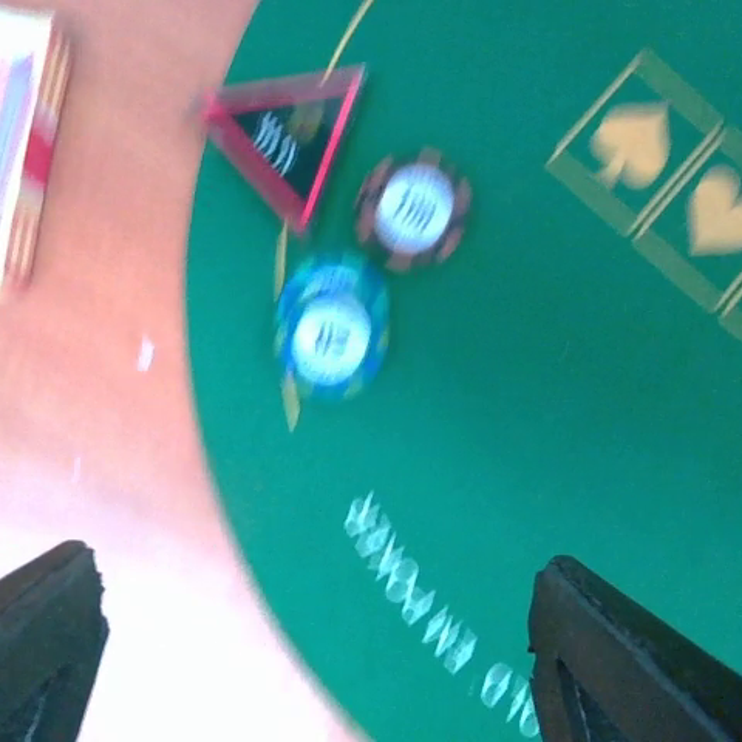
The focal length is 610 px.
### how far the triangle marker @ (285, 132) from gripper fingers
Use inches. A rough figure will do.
Around 7 inches.

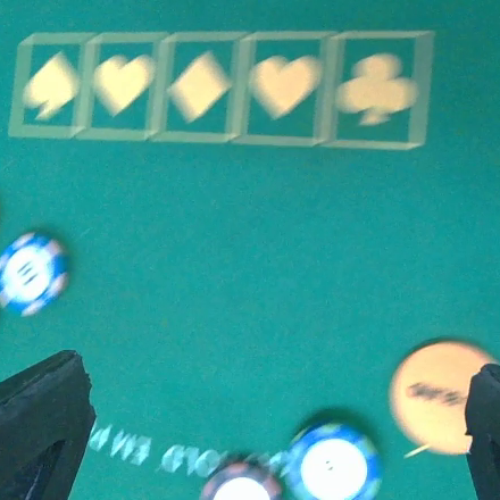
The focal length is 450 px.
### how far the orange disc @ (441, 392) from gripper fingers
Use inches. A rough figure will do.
Around 5 inches.

